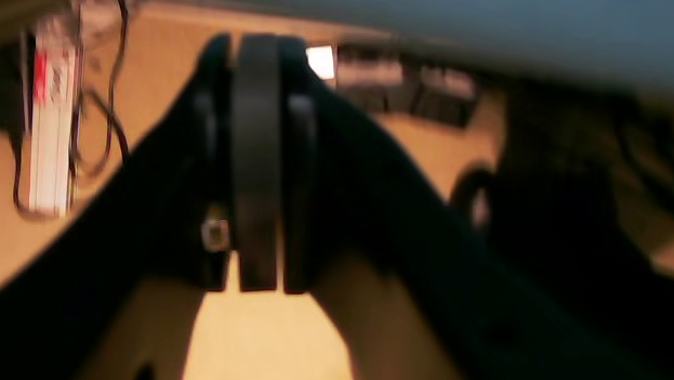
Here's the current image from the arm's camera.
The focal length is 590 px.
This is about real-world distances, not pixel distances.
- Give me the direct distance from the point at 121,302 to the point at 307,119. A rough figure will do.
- ~4 cm
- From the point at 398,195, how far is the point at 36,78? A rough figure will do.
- ~88 cm
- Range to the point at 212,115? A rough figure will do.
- ~9 cm
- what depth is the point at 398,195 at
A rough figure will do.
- ~8 cm
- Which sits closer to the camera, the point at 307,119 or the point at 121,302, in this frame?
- The point at 121,302
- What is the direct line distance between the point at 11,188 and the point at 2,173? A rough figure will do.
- ~3 cm
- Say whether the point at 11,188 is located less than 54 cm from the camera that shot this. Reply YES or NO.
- NO
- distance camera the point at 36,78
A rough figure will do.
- ~82 cm
